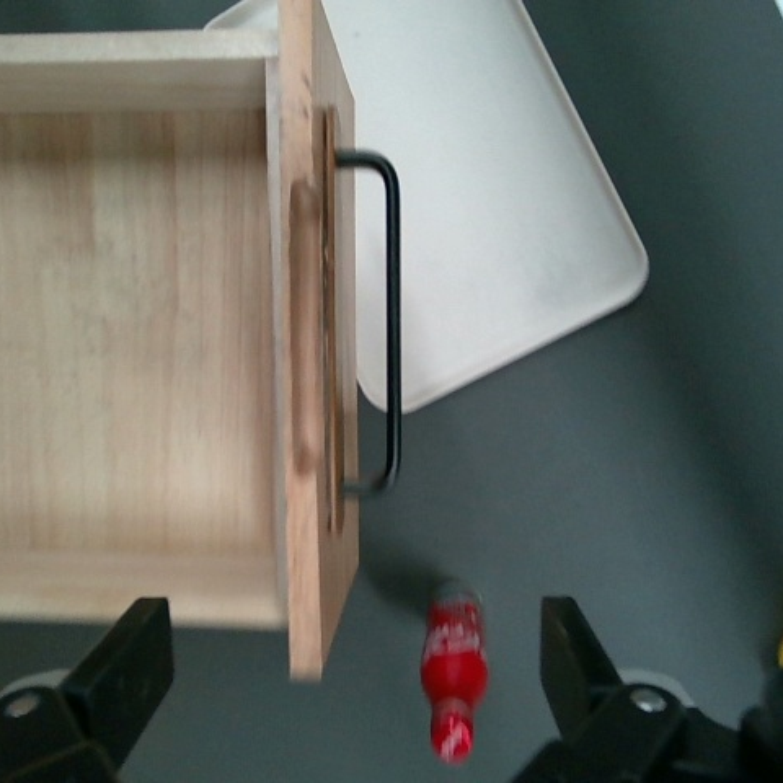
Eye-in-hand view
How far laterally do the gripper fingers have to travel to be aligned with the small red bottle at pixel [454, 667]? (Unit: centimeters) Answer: Right 5.6 cm
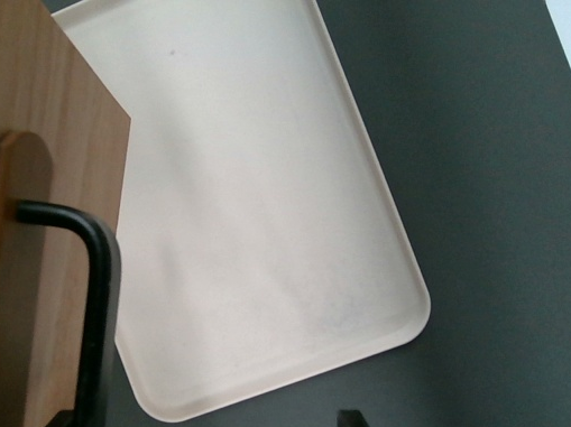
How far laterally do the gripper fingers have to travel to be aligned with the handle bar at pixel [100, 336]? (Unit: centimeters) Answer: Left 3.0 cm
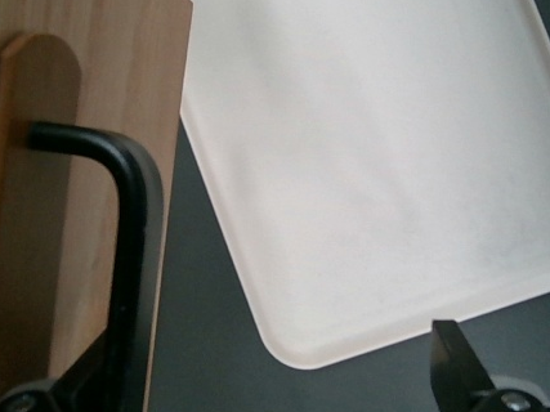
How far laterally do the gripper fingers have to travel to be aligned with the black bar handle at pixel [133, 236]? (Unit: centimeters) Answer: Left 3.1 cm
